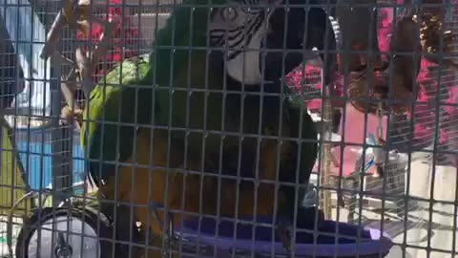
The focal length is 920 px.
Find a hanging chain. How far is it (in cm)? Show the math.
Position in the image: (380, 142)
Edge pixels: (380, 102), (380, 176)
Apparent size = 176 - 102 = 74 px
True size ≈ 11.0 cm
Distance = focal length * true size / apparent size = 920 * 11.0 / 74 = 136.8 cm
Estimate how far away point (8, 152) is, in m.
1.429
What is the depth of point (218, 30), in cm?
125.7
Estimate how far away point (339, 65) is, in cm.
119.9
